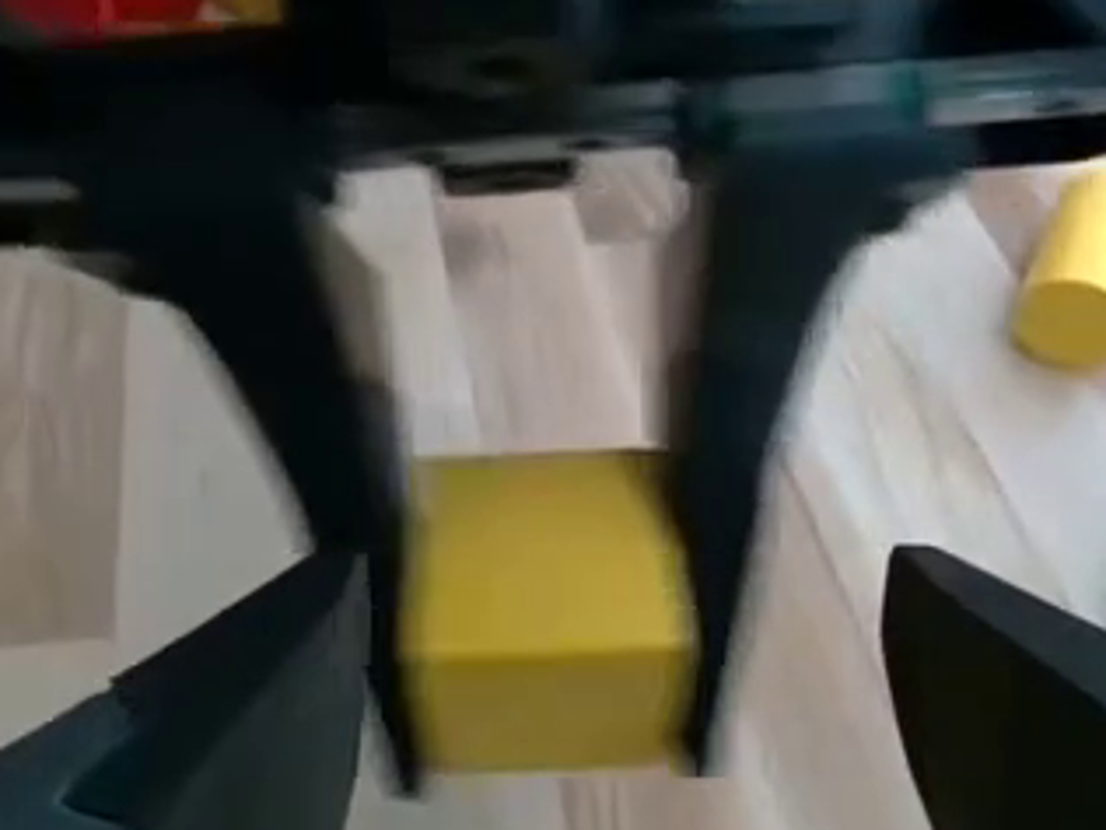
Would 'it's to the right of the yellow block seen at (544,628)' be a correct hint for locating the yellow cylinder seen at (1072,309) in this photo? Yes.
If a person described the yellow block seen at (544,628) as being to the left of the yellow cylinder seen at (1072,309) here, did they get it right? Yes.
